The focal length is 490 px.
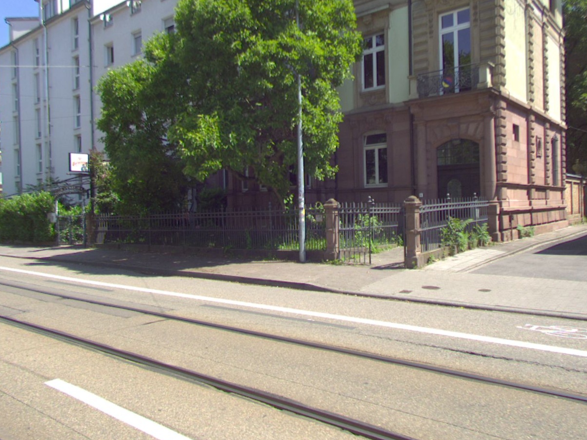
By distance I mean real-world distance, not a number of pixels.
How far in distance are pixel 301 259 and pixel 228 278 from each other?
264 centimetres

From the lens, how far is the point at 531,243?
15250 mm

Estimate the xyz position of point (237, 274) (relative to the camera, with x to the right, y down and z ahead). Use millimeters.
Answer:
(-1344, 1295, 11830)

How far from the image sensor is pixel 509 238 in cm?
1538

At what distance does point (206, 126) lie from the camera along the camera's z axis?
12632 mm

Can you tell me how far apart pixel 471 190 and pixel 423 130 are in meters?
2.70

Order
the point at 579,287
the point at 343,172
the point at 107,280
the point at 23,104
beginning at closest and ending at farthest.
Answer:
the point at 579,287
the point at 107,280
the point at 343,172
the point at 23,104

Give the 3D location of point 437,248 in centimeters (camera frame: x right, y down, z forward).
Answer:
(375, 71, 1251)

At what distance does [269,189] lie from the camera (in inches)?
791

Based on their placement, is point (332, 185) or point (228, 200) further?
point (228, 200)

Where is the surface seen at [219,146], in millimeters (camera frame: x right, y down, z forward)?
(-1949, -1890, 12817)

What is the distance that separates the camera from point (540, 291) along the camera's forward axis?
829cm

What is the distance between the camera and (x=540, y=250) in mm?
12996

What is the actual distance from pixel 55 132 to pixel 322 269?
104 feet

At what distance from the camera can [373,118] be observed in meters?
19.0

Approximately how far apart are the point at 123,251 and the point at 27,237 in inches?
386

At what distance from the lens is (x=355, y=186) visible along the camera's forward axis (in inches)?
773

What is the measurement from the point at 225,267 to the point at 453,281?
5937 mm

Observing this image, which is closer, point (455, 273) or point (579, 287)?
point (579, 287)

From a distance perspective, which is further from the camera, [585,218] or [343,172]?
[585,218]

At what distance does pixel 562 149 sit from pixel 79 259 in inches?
865

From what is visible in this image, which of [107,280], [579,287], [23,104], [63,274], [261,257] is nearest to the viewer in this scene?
[579,287]

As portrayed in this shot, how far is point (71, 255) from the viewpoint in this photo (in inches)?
734
